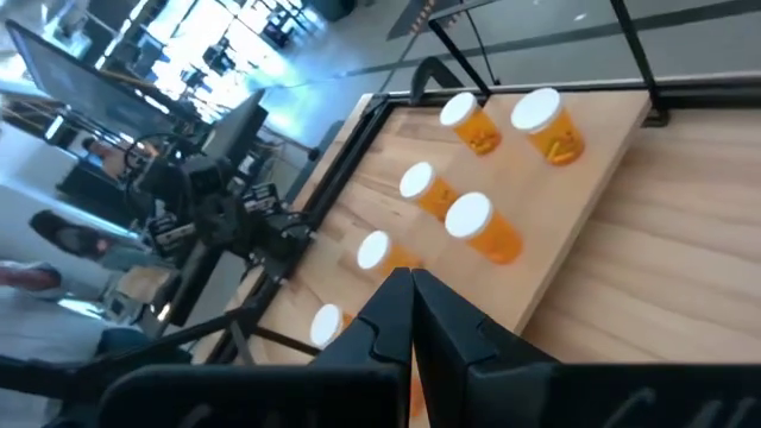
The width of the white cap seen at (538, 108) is 0.045 m.
